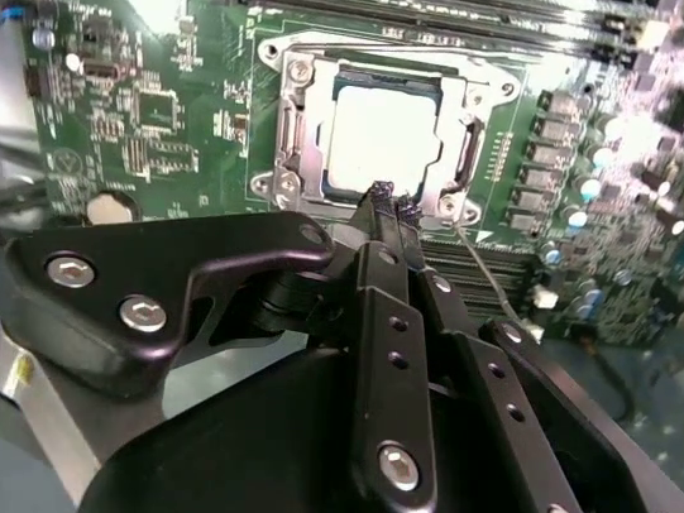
Estimate the distance from the camera to the cpu cover at x=293, y=133. Roughly is fine. Use a full sentence. From where the picture was taken, the cpu cover at x=293, y=133 is about 20 cm away.
How far back from the lens is the spot at pixel x=204, y=104? Roughly is fine. Use a full sentence. The distance between the lens and the spot at pixel x=204, y=104 is 20 cm.
Camera-to-spot at pixel x=77, y=15 range? Roughly is fine. Use a full sentence. By my estimate, the spot at pixel x=77, y=15 is 19 cm from the camera.
Please tell me the depth of the spot at pixel x=673, y=5 as seen from the camera. Roughly is fine. Use a full sentence. Measured from the camera, the spot at pixel x=673, y=5 is 17 cm away.
How far does the camera sit from the spot at pixel x=46, y=258? Roughly is fine. Tell me briefly. The depth of the spot at pixel x=46, y=258 is 7 cm.
how far between the cpu cover at x=293, y=133 and the spot at pixel x=634, y=202
Roughly is fine. Use a full sentence. As the crow flies, the cpu cover at x=293, y=133 to the spot at pixel x=634, y=202 is 15 cm.
How far away does the spot at pixel x=634, y=202 sit from the point where this was shot? Roughly is fine. Use a full sentence. By my estimate, the spot at pixel x=634, y=202 is 22 cm from the camera.
I need the actual distance from the spot at pixel x=204, y=104 to the spot at pixel x=221, y=236, not the on-screen one. Roughly is fine. Use a full sentence. The Euclidean distance from the spot at pixel x=204, y=104 to the spot at pixel x=221, y=236 measures 13 cm.
